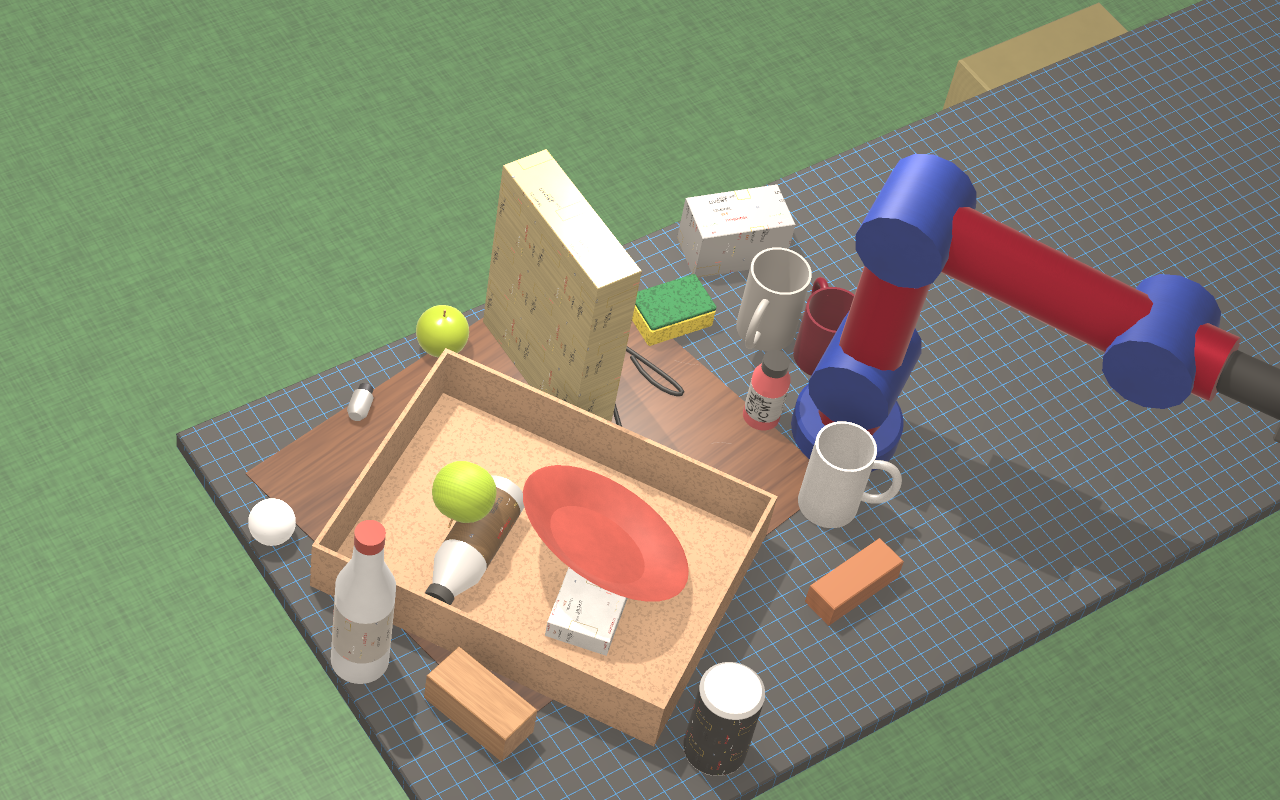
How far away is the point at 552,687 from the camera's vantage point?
102.61 inches

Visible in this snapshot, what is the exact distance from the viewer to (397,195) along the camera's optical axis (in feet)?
13.929

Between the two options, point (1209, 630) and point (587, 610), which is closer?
point (587, 610)

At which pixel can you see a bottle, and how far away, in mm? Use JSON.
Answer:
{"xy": [474, 544], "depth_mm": 2660}

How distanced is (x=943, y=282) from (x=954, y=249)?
0.484 m

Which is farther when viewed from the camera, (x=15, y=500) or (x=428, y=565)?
(x=15, y=500)

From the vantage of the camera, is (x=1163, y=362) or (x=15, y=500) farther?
(x=15, y=500)

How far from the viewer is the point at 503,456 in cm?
279.9

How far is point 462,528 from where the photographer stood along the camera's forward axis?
267.2 cm

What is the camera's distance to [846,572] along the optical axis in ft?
8.951

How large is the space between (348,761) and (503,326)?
3.178 feet

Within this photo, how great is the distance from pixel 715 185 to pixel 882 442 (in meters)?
1.577

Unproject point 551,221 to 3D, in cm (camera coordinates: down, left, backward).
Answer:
(-18.7, 9.3, -266.6)

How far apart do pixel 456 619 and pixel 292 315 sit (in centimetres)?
155.7

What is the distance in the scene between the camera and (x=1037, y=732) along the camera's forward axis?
148.29 inches

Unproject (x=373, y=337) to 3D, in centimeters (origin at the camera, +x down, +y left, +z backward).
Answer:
(-10.0, 42.5, -405.6)

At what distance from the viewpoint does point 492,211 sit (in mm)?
4251

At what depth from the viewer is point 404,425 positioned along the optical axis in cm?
274.0
